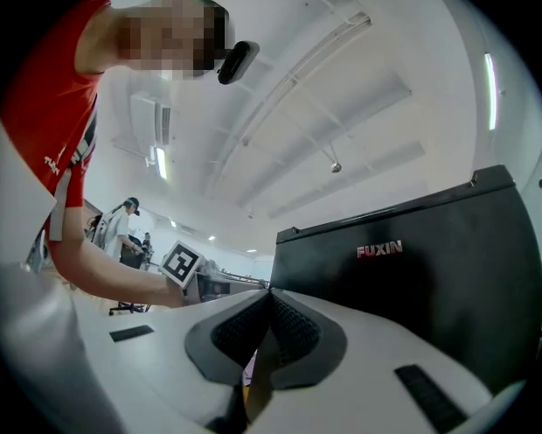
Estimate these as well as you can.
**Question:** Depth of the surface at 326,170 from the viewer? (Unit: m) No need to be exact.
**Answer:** 3.2

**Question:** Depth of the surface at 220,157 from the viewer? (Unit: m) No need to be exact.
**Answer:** 2.9

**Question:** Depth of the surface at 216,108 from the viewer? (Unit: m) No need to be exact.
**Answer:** 1.9

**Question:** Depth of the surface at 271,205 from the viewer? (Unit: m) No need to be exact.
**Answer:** 5.1

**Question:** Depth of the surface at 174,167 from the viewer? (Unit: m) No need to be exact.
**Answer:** 3.4

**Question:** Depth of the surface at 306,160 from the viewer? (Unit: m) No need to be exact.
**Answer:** 2.8

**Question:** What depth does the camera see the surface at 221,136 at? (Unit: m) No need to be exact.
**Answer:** 2.5

